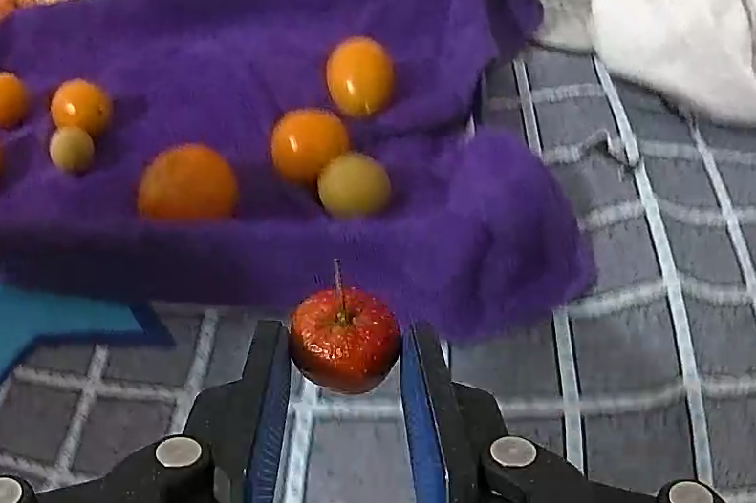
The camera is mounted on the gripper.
Question: Would sliding the tangerine at 187,184 a little leftward in the image bring it nearer to the small red fruit at 346,340?
Answer: no

Question: If objects are stored in an array ordered by image column, with index 0 at the left, which gets the last index: the small red fruit at 346,340 or the tangerine at 187,184?
Answer: the small red fruit

